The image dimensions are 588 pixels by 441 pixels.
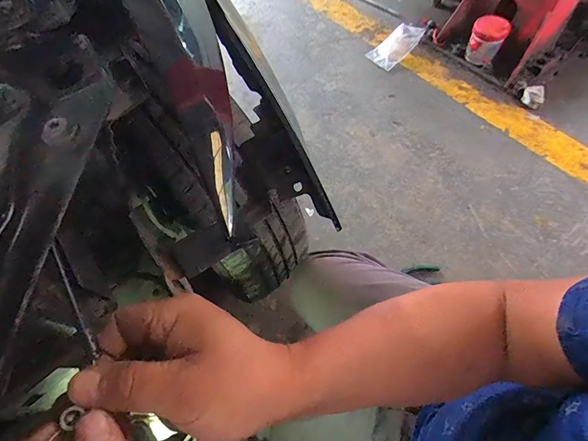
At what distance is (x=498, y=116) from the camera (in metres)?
1.106

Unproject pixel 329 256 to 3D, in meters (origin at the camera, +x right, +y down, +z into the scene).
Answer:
(0.061, 0.063, 0.602)

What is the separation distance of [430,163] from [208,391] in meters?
1.044

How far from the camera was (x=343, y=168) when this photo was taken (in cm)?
109.7

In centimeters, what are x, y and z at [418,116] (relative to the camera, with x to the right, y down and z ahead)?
(40.4, -33.9, 112.5)

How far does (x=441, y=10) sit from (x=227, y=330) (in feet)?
4.940

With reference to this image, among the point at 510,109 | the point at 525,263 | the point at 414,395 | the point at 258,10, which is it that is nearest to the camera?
the point at 414,395

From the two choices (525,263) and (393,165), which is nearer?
(525,263)

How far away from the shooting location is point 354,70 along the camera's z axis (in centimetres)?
125.8

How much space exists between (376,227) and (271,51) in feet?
2.753

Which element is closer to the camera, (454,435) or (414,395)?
(414,395)

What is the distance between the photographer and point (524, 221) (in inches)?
37.69

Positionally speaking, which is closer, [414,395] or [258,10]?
[414,395]

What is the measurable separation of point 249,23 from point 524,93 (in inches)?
42.28

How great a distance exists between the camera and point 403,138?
111.6 cm

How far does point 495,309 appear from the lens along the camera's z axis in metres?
0.286

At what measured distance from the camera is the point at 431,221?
3.201 feet

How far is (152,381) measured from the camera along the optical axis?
0.594 feet

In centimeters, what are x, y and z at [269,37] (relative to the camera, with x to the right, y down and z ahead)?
(-9.4, -71.5, 135.2)

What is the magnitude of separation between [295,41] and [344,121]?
399mm

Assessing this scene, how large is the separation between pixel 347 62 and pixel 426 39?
11.00 inches

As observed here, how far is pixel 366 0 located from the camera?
139.3 centimetres

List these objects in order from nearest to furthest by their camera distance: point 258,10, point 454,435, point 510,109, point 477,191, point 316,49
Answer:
1. point 454,435
2. point 477,191
3. point 510,109
4. point 316,49
5. point 258,10
